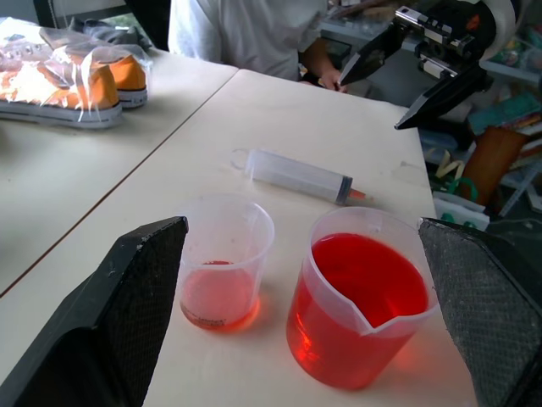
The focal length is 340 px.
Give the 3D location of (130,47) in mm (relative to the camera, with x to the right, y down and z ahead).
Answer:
(-206, -240, 501)

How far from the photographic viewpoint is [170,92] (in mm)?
587

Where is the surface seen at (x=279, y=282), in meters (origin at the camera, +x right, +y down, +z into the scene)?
(0.010, 0.071, 0.313)

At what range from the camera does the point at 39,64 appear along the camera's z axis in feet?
1.51

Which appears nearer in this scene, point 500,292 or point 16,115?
point 500,292

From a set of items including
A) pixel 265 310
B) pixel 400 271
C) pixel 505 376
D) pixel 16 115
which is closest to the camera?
pixel 505 376

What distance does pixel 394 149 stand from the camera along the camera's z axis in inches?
21.76

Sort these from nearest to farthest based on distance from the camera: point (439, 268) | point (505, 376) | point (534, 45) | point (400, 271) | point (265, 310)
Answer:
point (505, 376)
point (439, 268)
point (400, 271)
point (265, 310)
point (534, 45)

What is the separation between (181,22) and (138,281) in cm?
96.5

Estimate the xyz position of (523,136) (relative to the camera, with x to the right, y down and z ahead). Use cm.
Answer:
(100.6, -27.7, 129.7)

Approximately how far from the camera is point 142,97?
0.52 metres

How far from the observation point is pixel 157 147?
17.78 inches

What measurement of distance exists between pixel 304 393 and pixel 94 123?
1.348 ft

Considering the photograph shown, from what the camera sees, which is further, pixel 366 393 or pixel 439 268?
pixel 366 393

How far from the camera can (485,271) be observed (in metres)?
0.07

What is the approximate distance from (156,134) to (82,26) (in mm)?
402

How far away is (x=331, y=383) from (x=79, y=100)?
444 mm

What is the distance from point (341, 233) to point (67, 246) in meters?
0.24

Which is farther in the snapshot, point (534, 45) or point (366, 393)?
point (534, 45)

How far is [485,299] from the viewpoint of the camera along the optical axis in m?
0.07

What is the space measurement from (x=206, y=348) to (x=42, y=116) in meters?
0.39

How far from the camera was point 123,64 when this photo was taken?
0.49 meters

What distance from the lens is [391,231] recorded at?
0.817 feet
